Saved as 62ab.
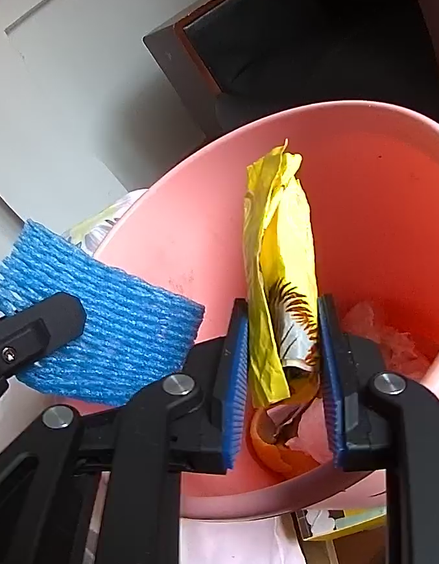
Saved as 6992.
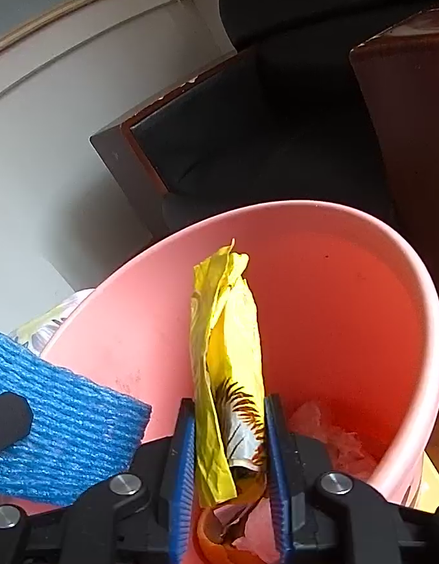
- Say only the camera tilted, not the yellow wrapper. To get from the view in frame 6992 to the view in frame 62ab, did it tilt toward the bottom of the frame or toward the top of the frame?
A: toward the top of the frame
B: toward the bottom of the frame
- B
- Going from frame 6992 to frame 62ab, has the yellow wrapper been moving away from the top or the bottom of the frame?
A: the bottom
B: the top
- A
